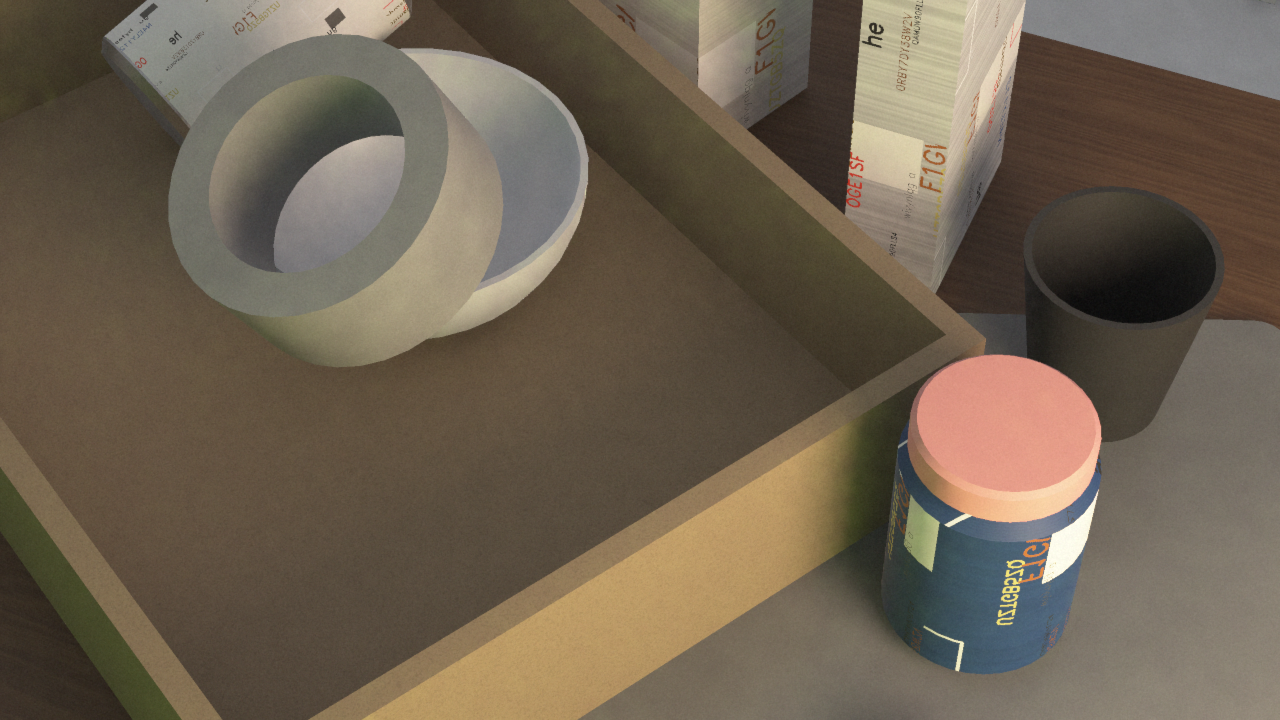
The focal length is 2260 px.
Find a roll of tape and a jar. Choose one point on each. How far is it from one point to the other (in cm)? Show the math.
Roll of tape: at (280, 145), depth ≈ 82.6 cm
Jar: at (990, 513), depth ≈ 71.4 cm
Gap across the image ≈ 27.4 cm
Depth gap = 82.6 - 71.4 = 11.2 cm
Straight-line distance = √(gap across the image² + depth gap²) = √(27.4² + 11.2²) = 29.6 cm
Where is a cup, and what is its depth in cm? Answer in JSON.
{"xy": [1119, 281], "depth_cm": 85.8}
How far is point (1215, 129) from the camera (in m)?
0.968
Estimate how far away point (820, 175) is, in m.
0.951
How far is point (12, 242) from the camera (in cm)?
92.1
